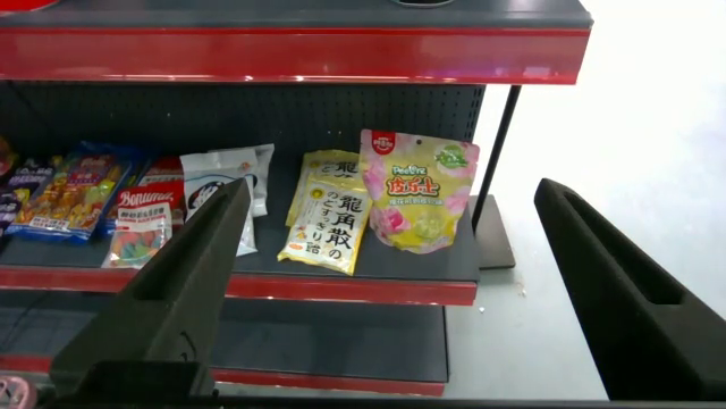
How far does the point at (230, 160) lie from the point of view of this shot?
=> 71.6 centimetres
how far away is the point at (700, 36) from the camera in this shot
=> 176.7 centimetres
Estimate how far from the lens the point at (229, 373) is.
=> 92.8 centimetres
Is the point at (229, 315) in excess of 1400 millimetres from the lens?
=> no
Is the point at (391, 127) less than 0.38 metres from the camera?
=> no
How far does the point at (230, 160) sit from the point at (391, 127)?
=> 32.1 centimetres
